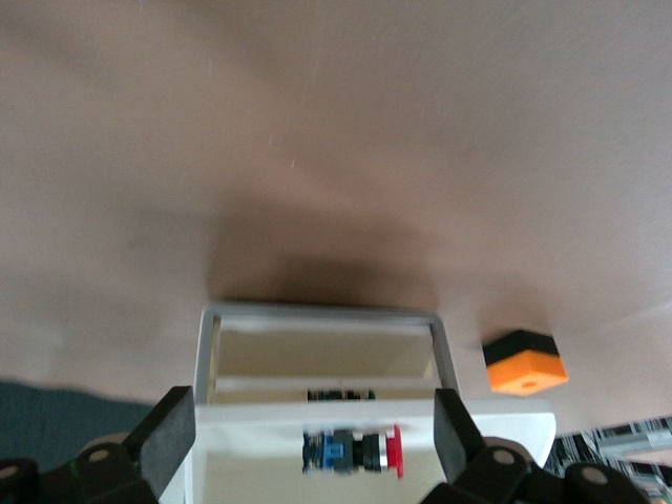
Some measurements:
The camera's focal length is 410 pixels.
Q1. is the button at [357, 450] further away than 20 cm from cam
A1. Yep

Q2. Measure pixel [86, 200] to the button at [357, 450], straight line. (in cm) Reply in plain English.
A2. 30 cm

Q3. Is pixel [628, 201] in front of pixel [217, 169], as seen from the camera?
A3. Nope

Q4. Which sits in front relative to the camera, pixel [197, 105] or pixel [86, 200]? Reply in plain English.
A4. Pretty sure it's pixel [197, 105].

